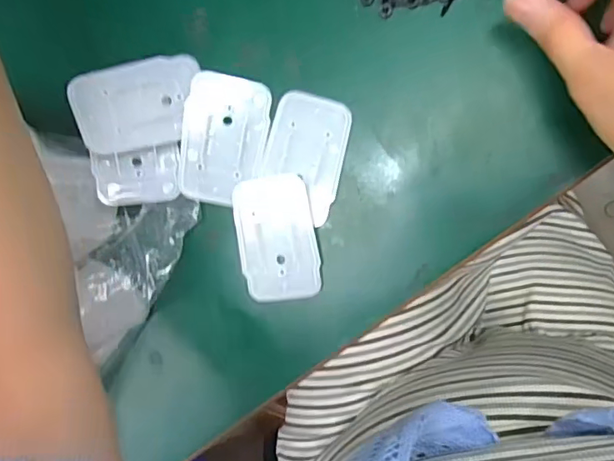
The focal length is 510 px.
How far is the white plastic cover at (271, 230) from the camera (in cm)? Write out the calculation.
Edge pixels: (267, 176), (286, 300)
Real span ≈ 7.2 cm
Apparent span = √((286 - 267)² + (300 - 176)²) = 125 px
Distance from the camera = focal length · real span / apparent span = 510 · 7.2 / 125 = 29.4 cm
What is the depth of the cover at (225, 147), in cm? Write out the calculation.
Edge pixels: (225, 74), (225, 206)
Real span ≈ 7.4 cm
Apparent span = 206 - 74 = 132 px
Distance from the camera = focal length · real span / apparent span = 510 · 7.4 / 132 = 28.6 cm
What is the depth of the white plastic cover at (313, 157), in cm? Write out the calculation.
Edge pixels: (344, 104), (314, 226)
Real span ≈ 7.0 cm
Apparent span = √((344 - 314)² + (226 - 104)²) = 126 px
Distance from the camera = focal length · real span / apparent span = 510 · 7.0 / 126 = 28.3 cm
